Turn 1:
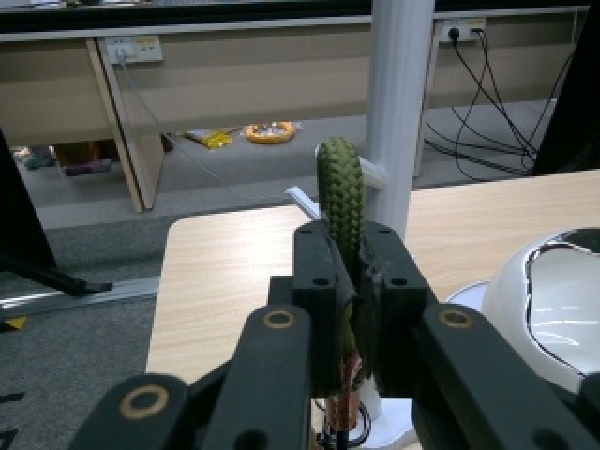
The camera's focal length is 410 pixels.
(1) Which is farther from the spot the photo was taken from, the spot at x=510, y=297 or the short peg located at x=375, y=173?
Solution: the spot at x=510, y=297
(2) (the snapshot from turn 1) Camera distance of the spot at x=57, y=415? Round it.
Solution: 36 in
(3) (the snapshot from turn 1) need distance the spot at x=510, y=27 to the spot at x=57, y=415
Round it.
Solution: 76 in
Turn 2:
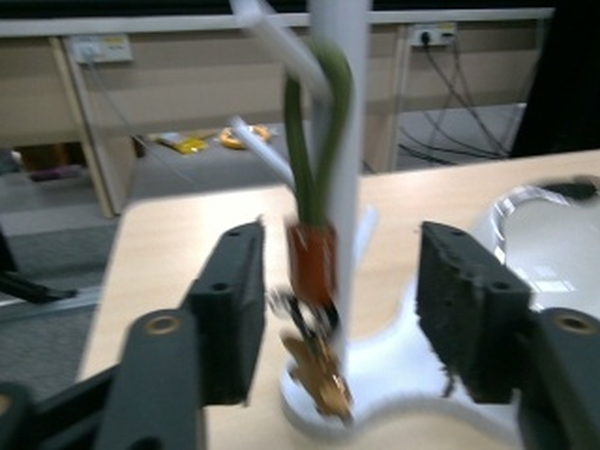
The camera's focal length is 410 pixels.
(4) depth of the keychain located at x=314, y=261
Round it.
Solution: 5 in
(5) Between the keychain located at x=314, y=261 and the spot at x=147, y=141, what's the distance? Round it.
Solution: 88 in
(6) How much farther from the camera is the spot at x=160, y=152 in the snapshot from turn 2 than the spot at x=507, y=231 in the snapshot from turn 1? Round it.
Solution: 66 in
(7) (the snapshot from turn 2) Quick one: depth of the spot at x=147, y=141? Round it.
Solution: 85 in
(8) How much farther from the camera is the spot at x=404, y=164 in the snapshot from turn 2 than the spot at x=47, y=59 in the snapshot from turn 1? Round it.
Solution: 26 in
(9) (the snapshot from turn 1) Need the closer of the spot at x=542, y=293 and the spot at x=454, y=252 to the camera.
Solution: the spot at x=542, y=293
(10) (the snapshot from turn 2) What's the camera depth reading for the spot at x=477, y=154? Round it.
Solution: 77 in
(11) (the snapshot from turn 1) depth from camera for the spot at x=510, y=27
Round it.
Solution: 62 in
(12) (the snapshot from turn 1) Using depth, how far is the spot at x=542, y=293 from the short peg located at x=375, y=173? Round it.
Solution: 8 in
